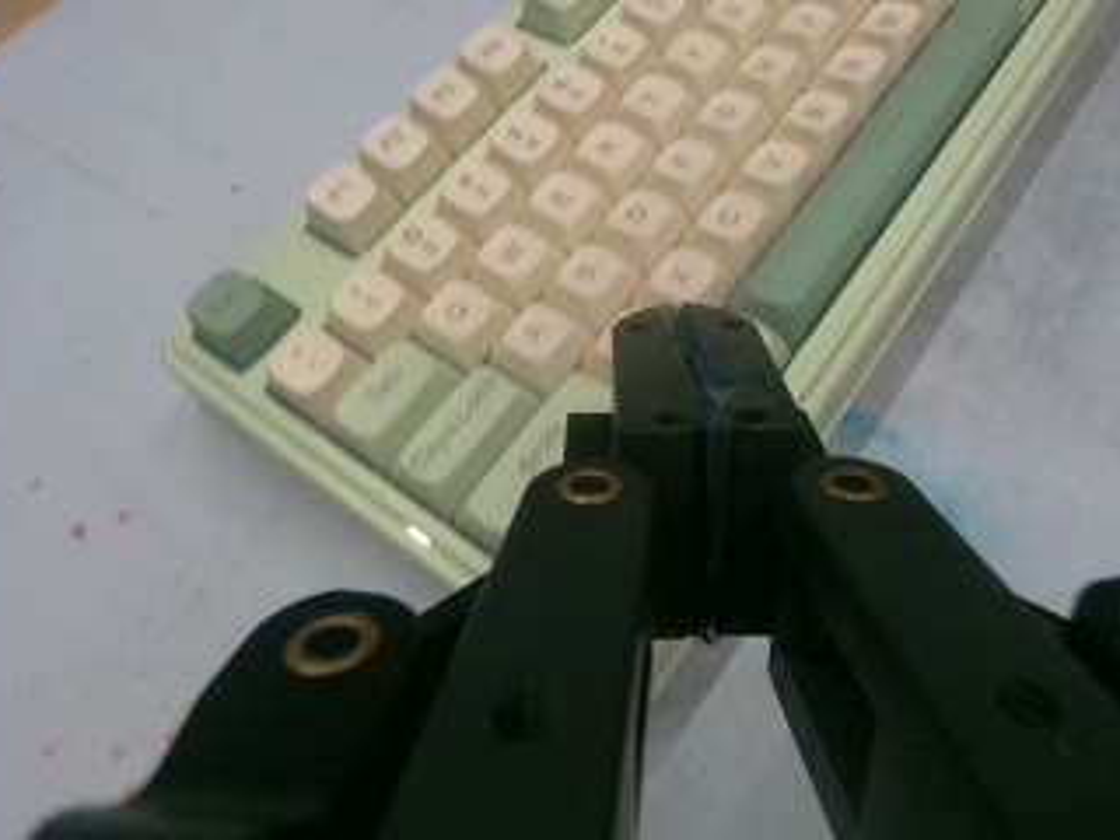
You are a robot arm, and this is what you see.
From where the picture was taken, the keyboard is about 18.3 centimeters away.
From where the picture was taken, the Ctrl key located at (x=243, y=316) is about 17.0 centimeters away.
distance from the Ctrl key located at (x=243, y=316) to the keyboard located at (x=736, y=155) is roughly 12.0 centimeters
Edge to edge, the Ctrl key located at (x=243, y=316) spans 2.0 centimeters.
